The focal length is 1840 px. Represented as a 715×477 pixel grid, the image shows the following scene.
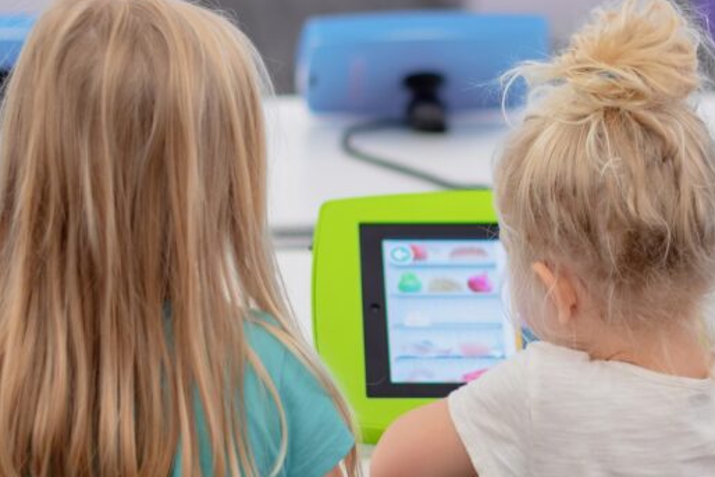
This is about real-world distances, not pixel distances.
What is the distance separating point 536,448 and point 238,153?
0.31 meters

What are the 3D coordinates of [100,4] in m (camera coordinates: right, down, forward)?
(-0.17, -0.16, 1.25)

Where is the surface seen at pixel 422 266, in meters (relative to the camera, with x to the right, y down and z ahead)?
(0.06, 0.02, 1.64)

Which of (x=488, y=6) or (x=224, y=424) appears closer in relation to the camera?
(x=224, y=424)

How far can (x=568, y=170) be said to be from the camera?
127 cm

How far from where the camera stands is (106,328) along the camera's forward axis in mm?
1261

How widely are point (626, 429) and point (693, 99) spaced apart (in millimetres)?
256

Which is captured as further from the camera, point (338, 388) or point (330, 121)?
point (330, 121)

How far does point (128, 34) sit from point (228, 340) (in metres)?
0.22

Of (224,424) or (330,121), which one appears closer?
(224,424)

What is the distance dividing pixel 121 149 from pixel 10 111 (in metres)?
0.08

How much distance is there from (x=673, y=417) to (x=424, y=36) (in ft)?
3.77

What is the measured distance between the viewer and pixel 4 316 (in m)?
1.28

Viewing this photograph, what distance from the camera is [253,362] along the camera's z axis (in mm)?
1295

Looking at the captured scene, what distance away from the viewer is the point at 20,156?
4.10 ft

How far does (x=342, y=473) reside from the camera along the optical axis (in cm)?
139

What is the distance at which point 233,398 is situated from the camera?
4.22 feet

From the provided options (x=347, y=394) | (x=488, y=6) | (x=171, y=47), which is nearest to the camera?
(x=171, y=47)

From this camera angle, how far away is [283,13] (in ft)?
22.1

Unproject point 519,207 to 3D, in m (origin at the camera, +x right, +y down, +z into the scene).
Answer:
(0.12, -0.02, 1.31)

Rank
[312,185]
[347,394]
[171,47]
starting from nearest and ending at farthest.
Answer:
[171,47]
[347,394]
[312,185]

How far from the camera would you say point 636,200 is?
1.26 m

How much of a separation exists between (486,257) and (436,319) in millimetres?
83
